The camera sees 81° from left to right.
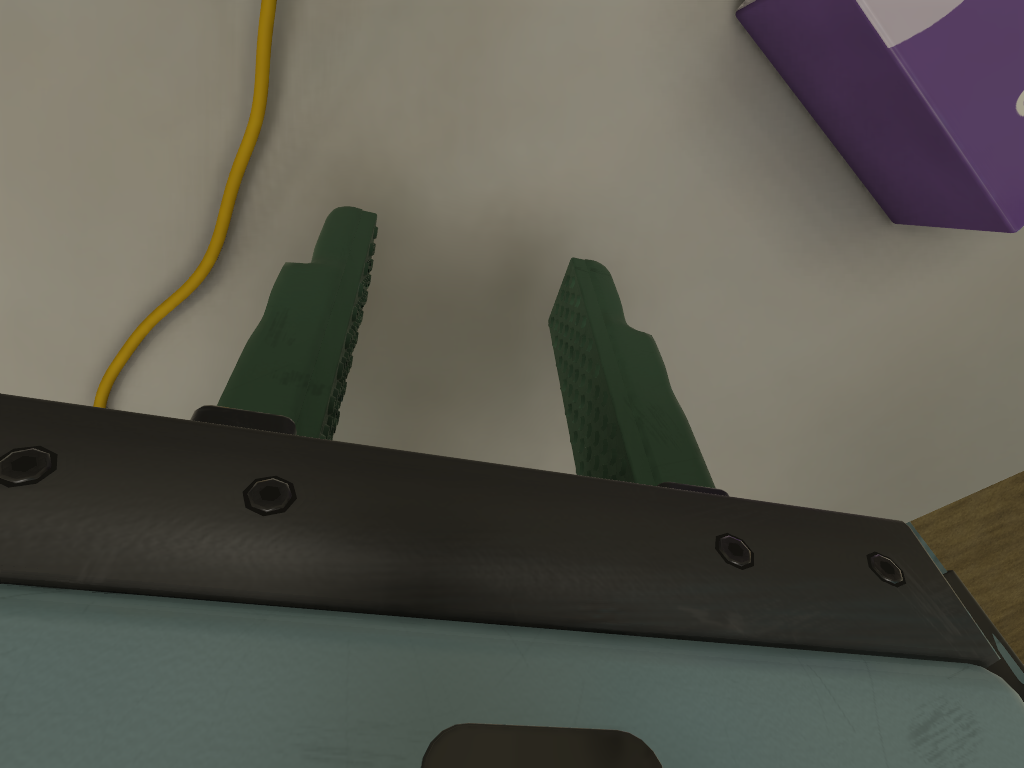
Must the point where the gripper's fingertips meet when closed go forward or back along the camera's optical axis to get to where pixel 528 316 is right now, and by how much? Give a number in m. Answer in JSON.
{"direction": "forward", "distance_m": 0.092}

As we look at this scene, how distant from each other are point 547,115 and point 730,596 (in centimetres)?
19.7

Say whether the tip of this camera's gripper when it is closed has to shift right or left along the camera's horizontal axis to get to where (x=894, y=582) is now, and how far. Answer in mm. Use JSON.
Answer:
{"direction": "right", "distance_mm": 56}

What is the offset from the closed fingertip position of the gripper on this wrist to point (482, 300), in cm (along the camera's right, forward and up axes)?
(-0.1, 8.7, 0.5)

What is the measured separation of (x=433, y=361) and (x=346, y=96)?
0.100m

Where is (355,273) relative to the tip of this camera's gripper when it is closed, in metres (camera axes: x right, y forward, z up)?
(-0.019, -0.033, -0.007)

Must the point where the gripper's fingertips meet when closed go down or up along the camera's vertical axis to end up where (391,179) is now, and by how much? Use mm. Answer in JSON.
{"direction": "up", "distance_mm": 46}

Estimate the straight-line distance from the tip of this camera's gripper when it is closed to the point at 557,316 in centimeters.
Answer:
2.5

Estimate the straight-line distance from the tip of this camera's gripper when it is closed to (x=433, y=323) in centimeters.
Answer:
9.0

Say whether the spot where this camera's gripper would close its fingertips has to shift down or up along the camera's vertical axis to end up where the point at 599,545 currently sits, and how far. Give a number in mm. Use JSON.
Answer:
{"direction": "down", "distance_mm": 45}

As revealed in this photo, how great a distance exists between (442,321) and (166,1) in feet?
0.446

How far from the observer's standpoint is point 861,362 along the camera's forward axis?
0.270m

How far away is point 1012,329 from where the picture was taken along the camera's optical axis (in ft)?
0.907

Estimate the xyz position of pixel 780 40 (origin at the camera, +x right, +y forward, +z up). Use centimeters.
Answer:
(9.3, 20.9, 11.9)

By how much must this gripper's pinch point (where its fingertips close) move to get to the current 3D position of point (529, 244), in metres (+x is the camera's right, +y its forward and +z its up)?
(0.017, 0.083, 0.026)

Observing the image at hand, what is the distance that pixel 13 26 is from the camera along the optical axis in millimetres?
189

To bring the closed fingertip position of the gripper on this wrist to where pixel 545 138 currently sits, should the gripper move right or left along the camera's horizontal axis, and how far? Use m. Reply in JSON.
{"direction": "right", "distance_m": 0.023}

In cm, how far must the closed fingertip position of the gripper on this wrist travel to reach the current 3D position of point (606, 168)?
10.6

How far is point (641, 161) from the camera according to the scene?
22.9 centimetres

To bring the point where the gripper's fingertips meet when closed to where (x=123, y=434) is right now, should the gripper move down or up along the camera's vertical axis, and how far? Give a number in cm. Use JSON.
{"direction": "down", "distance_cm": 3.3}
